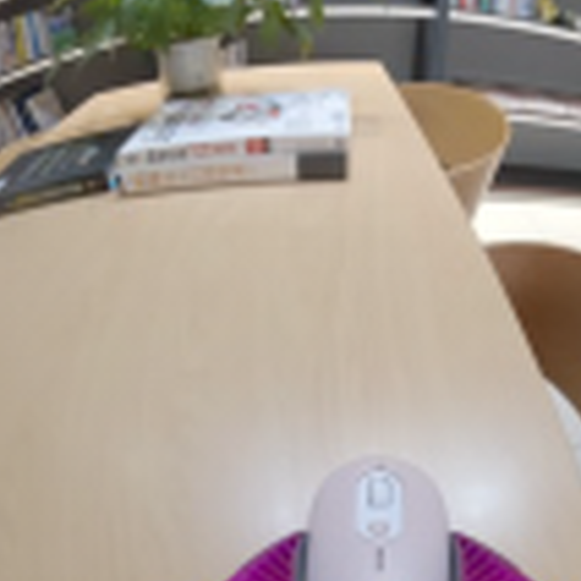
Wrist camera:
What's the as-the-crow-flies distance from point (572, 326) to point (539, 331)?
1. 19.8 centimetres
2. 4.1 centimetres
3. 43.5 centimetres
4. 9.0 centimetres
2
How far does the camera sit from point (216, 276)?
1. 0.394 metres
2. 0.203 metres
1
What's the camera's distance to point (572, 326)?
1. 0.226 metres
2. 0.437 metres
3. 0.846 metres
2
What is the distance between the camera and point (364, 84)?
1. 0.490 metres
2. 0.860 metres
2
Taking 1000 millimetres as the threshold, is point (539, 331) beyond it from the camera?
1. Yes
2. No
2
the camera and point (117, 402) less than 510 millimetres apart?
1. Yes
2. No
1
